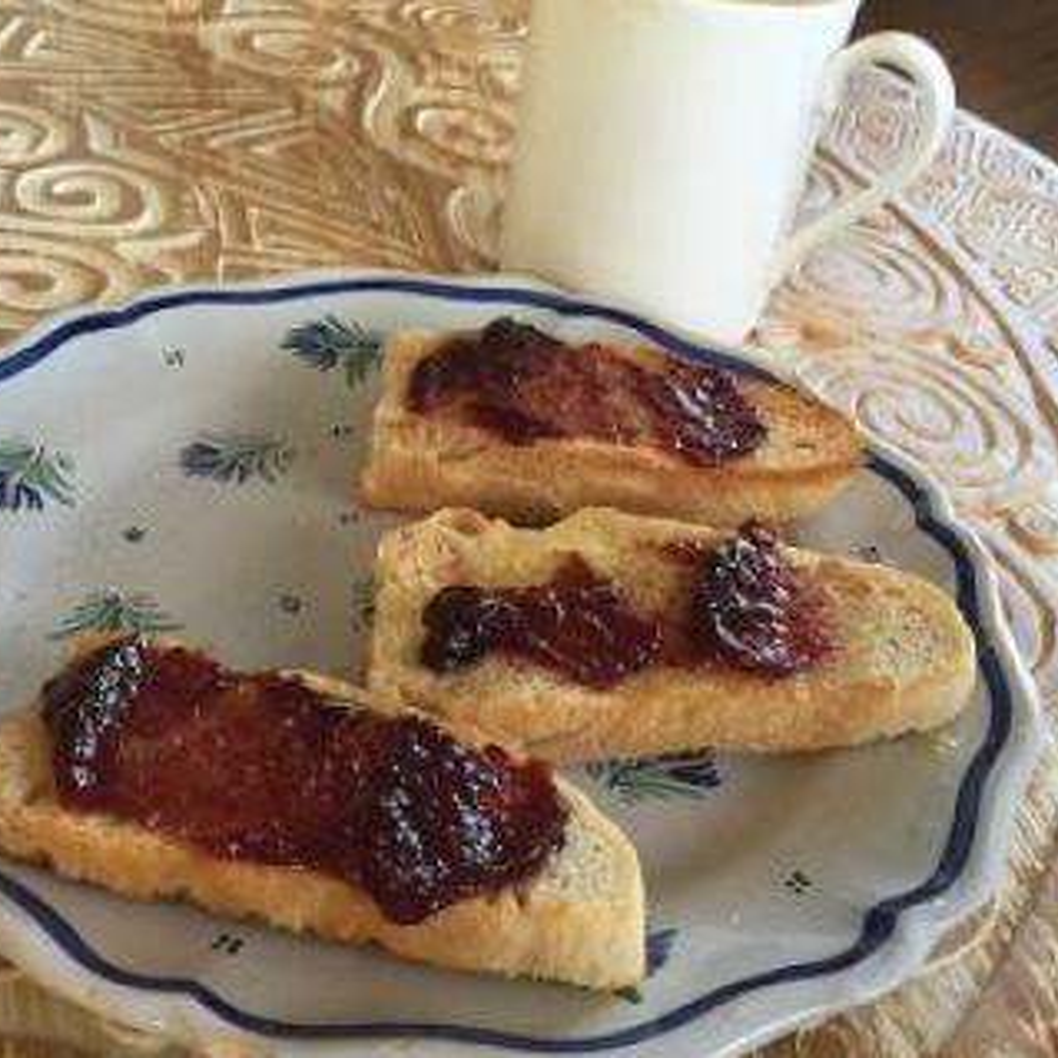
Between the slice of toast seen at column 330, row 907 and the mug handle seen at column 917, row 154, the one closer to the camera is the slice of toast.
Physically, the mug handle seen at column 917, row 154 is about 70 mm in length.
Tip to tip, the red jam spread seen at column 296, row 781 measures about 101 mm.
